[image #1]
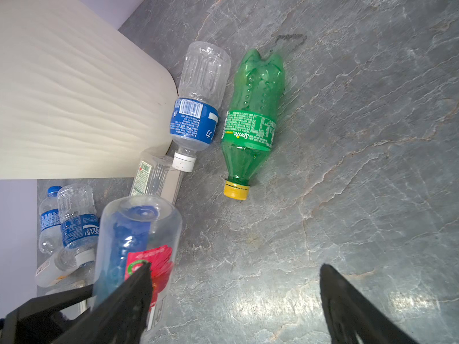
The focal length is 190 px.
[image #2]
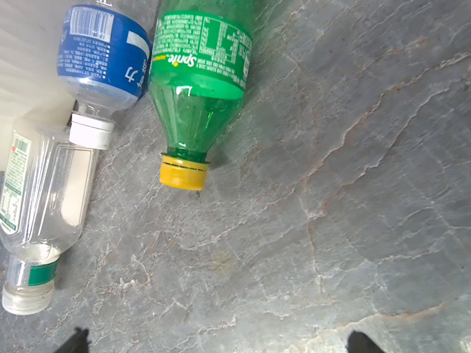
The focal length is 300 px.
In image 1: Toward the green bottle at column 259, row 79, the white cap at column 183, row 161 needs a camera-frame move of 10 centimeters right, 8 centimeters up and 6 centimeters back.
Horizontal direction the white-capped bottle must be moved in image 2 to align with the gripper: right.
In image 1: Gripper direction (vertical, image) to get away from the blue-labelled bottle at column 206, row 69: down.
